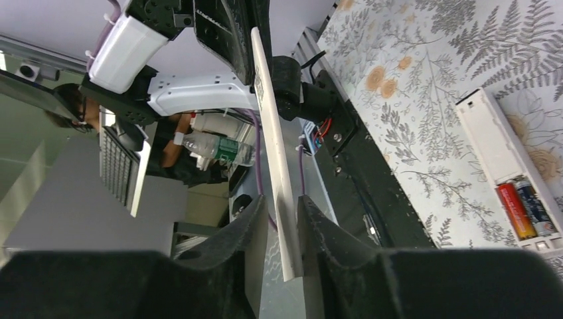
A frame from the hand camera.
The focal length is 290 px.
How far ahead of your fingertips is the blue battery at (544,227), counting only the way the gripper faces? Around 13 millimeters forward.
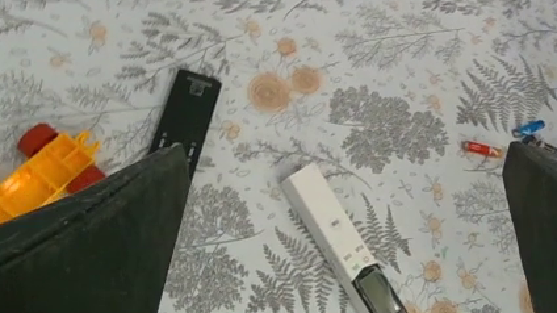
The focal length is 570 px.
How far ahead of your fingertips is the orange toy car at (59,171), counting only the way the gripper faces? Around 131 millimeters forward.
